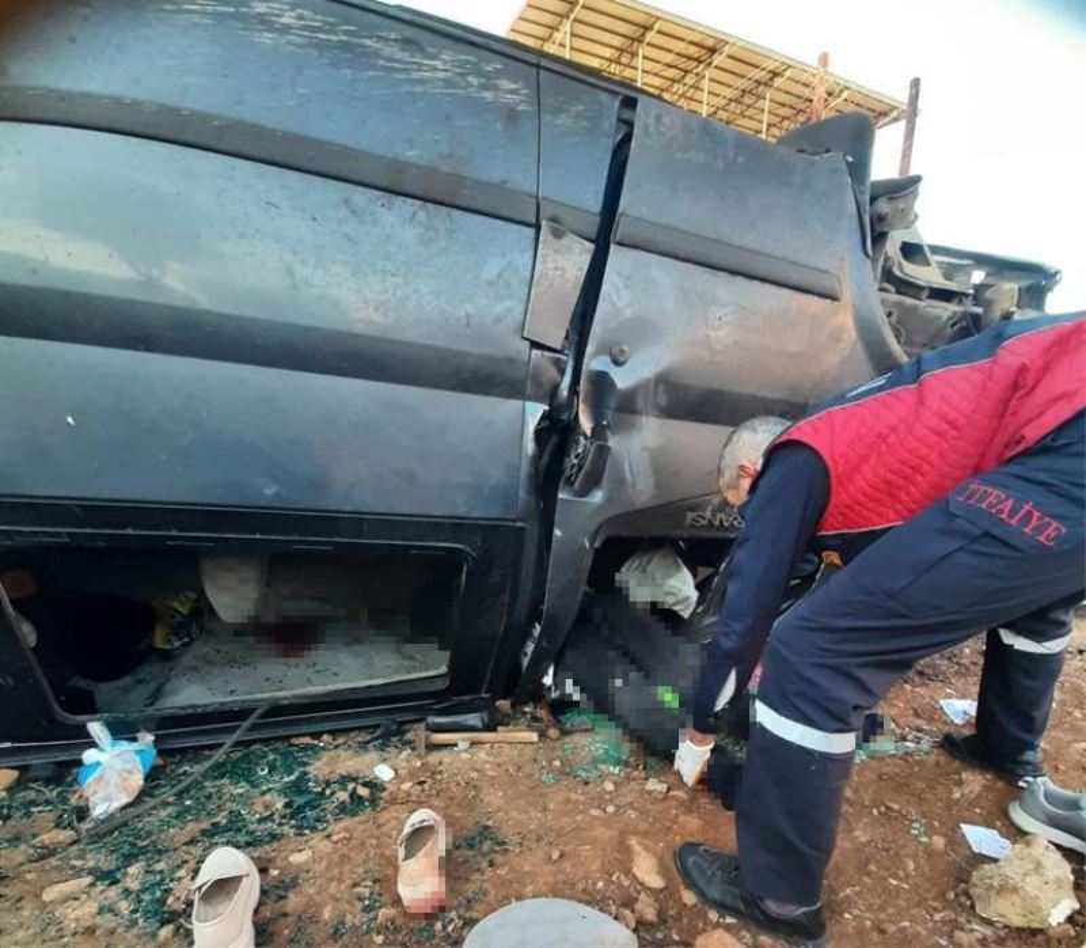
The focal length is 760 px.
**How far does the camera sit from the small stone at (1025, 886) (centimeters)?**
145.8

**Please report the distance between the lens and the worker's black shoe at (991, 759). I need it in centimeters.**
193.9

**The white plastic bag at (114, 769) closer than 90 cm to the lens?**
no

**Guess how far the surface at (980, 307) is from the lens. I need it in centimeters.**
249.6

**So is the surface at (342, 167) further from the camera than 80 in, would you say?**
no

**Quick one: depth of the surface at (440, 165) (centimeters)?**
162.4

